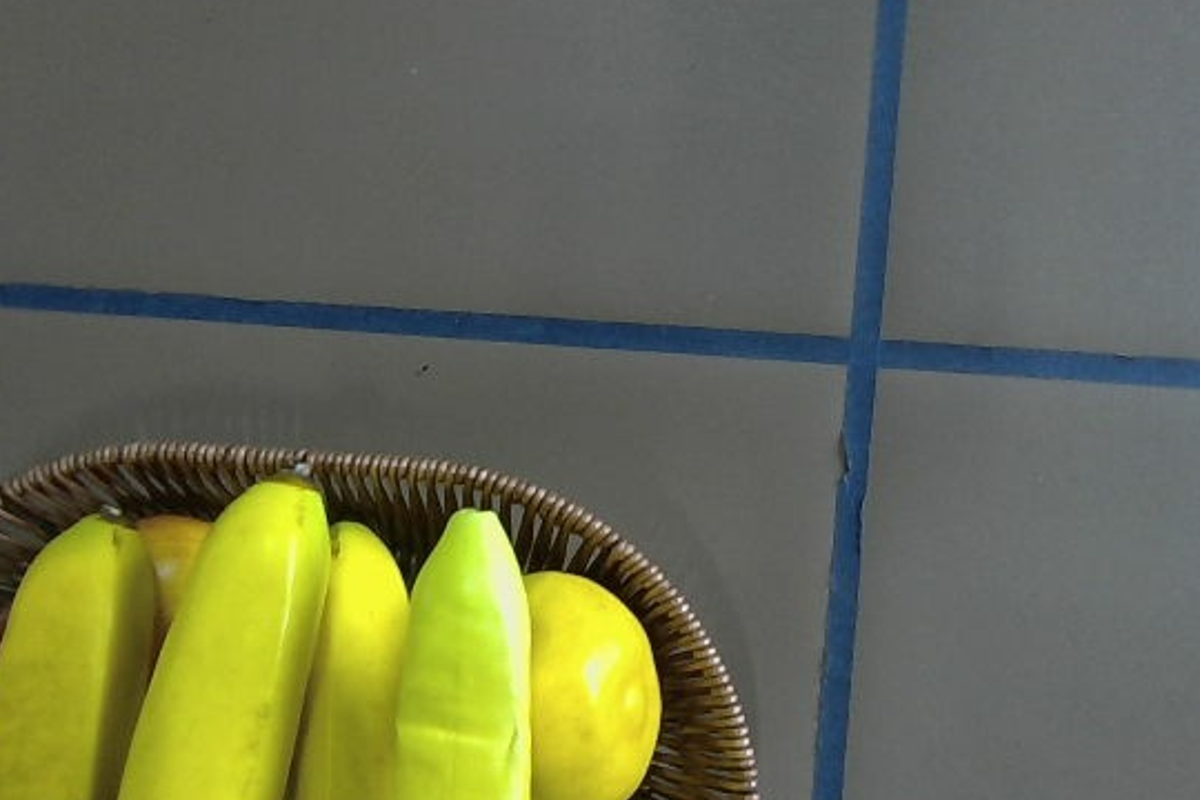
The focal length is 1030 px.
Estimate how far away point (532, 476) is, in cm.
37.7
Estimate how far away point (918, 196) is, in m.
0.364
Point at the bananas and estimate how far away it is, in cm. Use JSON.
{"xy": [238, 756], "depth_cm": 27.2}
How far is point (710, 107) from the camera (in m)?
0.372
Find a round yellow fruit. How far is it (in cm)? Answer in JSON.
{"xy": [587, 694], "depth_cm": 29.8}
